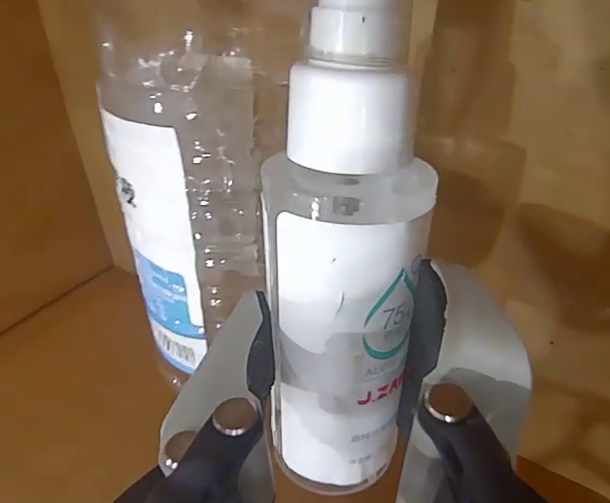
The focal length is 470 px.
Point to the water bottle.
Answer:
(180, 99)

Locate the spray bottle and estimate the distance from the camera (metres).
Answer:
[352, 225], 0.094 metres

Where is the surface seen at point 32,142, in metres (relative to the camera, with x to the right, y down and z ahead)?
(-0.124, -0.049, 0.226)

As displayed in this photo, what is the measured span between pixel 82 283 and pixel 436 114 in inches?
8.46

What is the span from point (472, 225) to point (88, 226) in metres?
0.205

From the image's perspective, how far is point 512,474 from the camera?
6.9 centimetres

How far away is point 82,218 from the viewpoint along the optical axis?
25.6 cm

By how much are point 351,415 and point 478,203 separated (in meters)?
0.072

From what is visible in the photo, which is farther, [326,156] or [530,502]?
[326,156]

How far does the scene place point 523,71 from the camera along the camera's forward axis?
0.115 meters

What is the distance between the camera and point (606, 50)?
0.102 meters

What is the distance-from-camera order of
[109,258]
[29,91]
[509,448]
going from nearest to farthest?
[509,448], [29,91], [109,258]

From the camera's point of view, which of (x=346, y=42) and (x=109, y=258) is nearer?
(x=346, y=42)

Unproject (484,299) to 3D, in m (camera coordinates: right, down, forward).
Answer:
(0.041, 0.011, 0.105)

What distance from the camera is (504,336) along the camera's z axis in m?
0.096

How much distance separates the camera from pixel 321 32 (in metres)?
0.089

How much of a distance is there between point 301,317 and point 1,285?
0.610ft

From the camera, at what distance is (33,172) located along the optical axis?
9.03 inches

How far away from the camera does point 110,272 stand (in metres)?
0.275
